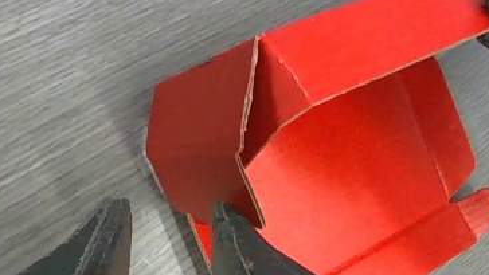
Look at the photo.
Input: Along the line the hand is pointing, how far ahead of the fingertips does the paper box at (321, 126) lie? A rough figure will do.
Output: Around 8 centimetres forward.
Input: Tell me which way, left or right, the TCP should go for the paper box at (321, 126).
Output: Looks like right.
